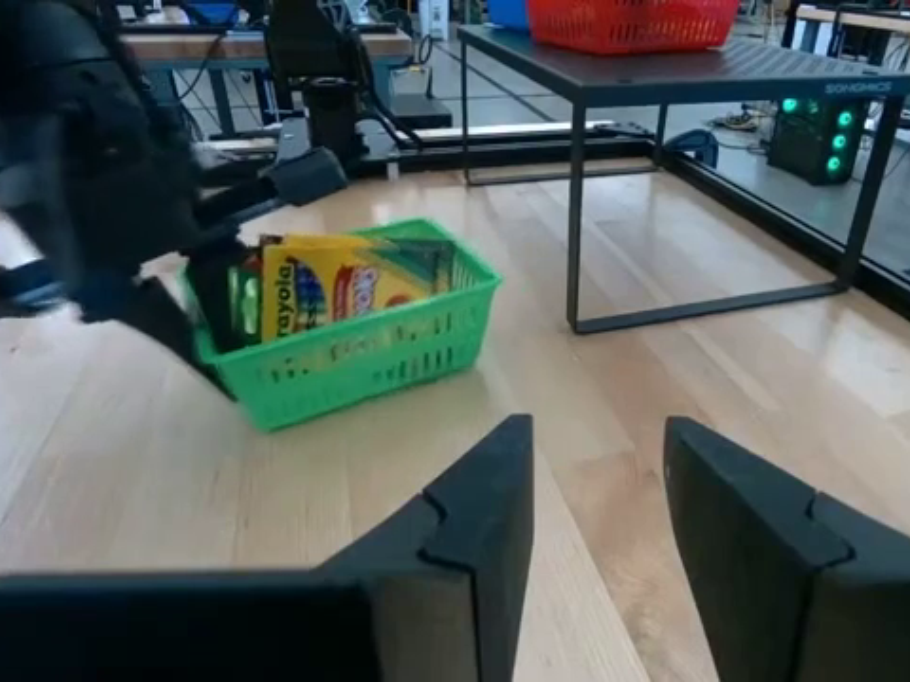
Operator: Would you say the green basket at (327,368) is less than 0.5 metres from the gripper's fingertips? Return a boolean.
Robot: true
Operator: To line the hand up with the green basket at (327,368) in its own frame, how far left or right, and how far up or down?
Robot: left: 0.123 metres; down: 0.067 metres
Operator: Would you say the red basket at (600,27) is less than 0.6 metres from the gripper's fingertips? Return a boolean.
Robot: true
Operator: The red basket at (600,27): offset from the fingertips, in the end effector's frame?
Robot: right: 0.023 metres; up: 0.107 metres; forward: 0.367 metres
